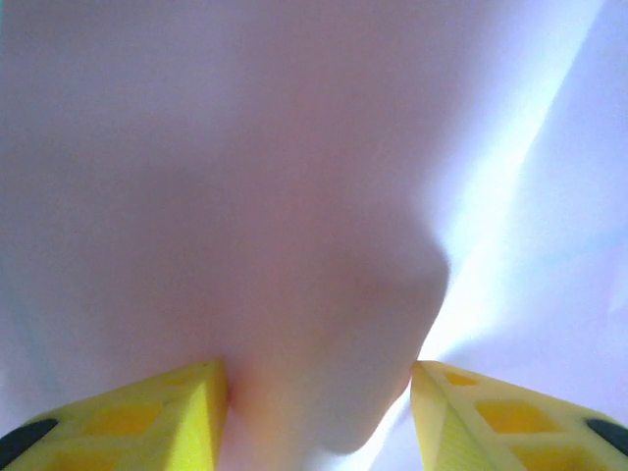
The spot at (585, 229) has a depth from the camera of 10.7cm.
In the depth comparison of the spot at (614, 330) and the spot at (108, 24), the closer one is the spot at (108, 24).
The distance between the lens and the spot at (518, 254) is 10.5cm.
